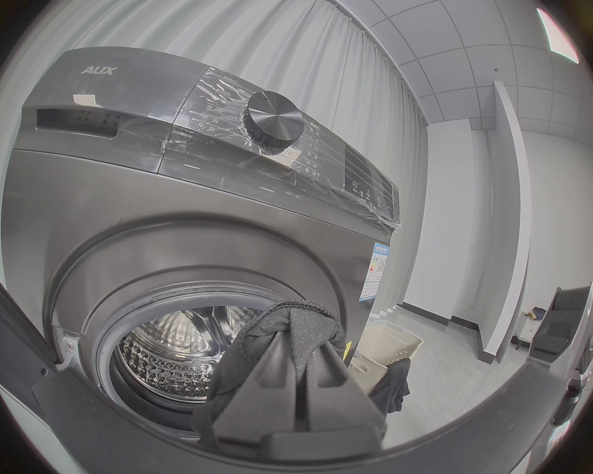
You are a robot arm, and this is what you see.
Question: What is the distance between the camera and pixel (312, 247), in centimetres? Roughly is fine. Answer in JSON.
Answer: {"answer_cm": 20}

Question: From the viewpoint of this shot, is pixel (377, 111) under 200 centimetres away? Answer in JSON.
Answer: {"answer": true}

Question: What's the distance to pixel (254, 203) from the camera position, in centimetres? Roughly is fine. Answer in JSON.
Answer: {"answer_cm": 15}

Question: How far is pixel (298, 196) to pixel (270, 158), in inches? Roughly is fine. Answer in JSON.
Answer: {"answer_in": 2}

